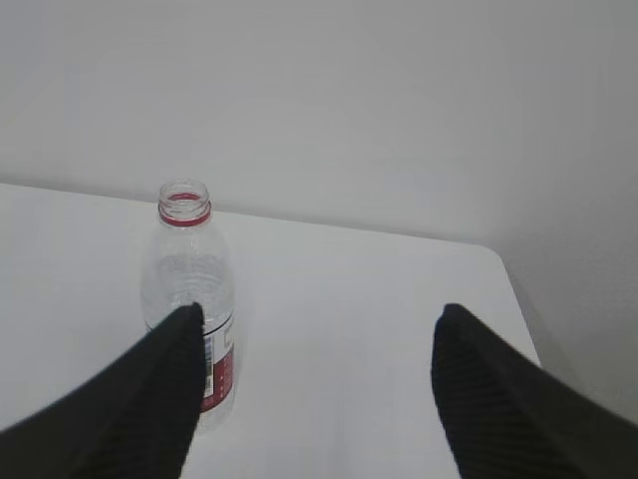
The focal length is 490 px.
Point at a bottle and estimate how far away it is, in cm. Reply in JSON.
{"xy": [190, 270], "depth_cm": 31.1}
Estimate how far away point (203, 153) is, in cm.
61.0
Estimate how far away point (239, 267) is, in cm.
56.2
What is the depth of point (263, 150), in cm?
60.0
